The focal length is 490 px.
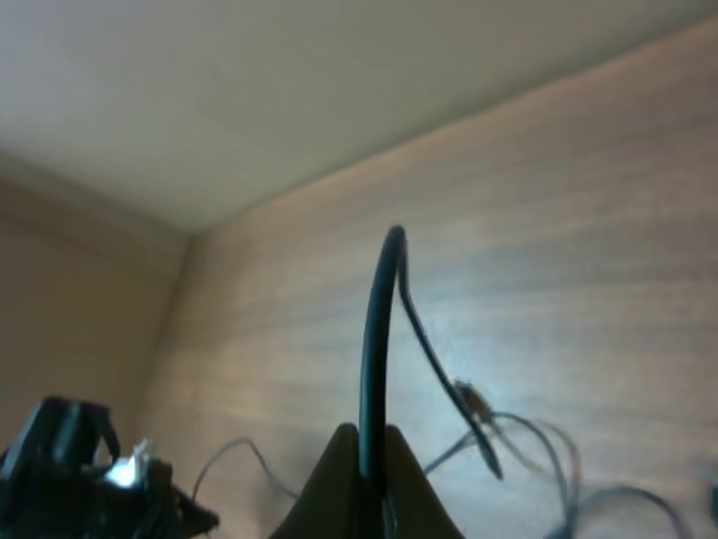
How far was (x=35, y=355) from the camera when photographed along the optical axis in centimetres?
91.2

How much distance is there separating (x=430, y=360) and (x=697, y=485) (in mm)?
243

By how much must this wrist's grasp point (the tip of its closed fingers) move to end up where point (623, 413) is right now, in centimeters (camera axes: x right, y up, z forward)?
(19.0, -7.0, 25.1)

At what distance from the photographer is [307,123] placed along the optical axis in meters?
0.67

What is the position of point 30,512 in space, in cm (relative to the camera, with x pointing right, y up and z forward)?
(-28.5, -21.1, 42.4)

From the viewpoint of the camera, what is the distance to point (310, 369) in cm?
62.9

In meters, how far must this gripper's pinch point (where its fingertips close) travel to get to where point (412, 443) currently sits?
0.40

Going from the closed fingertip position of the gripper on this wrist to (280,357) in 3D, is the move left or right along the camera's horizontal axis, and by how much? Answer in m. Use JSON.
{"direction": "left", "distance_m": 0.112}

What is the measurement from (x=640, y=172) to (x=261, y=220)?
64.0 centimetres

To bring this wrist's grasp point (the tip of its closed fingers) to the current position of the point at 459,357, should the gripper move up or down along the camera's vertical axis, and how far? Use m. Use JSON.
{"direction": "down", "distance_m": 0.050}

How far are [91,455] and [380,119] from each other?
498 mm

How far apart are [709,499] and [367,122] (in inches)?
20.68

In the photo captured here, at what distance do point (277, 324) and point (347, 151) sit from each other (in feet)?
0.90

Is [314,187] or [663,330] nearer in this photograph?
[663,330]

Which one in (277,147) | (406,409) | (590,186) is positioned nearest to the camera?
(590,186)

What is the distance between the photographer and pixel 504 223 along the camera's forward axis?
1.586 feet

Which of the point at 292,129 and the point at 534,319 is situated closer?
the point at 534,319

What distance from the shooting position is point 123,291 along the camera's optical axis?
1033 millimetres

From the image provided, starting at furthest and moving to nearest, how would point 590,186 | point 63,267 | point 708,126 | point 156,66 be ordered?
point 63,267, point 156,66, point 590,186, point 708,126

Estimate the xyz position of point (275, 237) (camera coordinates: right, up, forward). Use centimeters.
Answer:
(-13.9, 5.4, 82.0)

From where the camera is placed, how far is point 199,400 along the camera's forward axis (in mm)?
813

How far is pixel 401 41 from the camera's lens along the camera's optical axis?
501mm

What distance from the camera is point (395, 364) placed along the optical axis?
524mm

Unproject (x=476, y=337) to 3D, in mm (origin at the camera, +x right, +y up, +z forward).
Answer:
(113, -65, 462)

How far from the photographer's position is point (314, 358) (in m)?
0.63

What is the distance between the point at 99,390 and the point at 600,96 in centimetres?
99.7

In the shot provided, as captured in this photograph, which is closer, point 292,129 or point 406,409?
point 406,409
